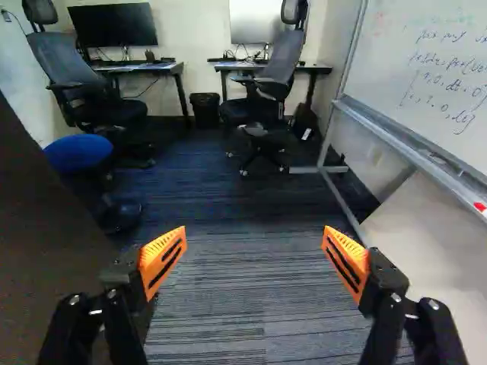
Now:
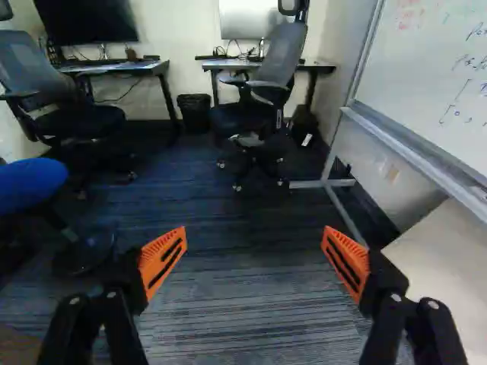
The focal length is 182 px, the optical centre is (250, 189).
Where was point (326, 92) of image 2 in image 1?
[324, 91]
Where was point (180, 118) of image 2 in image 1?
[192, 114]
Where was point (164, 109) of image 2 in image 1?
[178, 106]
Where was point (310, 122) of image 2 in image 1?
[310, 118]
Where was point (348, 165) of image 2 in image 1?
[342, 154]
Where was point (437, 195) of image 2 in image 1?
[410, 170]
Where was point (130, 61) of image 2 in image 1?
[149, 62]
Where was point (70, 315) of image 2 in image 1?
on the gripper
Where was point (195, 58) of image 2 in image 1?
[208, 60]
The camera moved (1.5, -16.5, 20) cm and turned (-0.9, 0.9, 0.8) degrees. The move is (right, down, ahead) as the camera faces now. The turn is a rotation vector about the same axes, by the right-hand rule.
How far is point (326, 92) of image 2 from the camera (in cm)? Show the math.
Match in image 1: (324, 91)
Lens distortion: small
Without the rotation = (324, 91) rotated by (0.9, -0.9, -0.8) degrees = (320, 87)
Parallax in x = 320 - 326 = -6 px, too small to triangulate
Depth ≈ 189.6 cm
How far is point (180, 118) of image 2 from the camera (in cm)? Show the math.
Match in image 1: (192, 114)
Lens distortion: small
Without the rotation = (192, 114) rotated by (0.9, -0.9, -0.8) degrees = (187, 111)
Parallax in x = 187 - 180 = 7 px, too small to triangulate
Depth ≈ 238.4 cm
